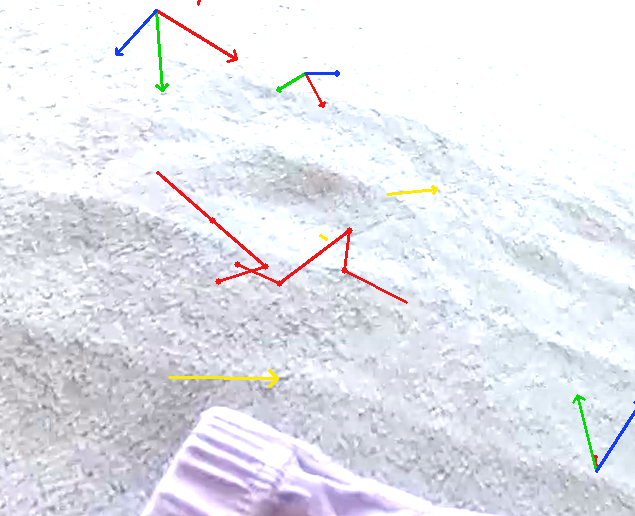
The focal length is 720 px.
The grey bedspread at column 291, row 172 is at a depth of 0.29m.
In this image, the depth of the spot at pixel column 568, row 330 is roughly 0.27m.
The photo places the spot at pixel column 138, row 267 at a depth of 0.23m.
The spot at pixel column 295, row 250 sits 0.26m from the camera.
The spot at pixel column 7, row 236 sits 0.23m from the camera.
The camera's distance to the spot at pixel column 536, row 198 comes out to 0.33m.
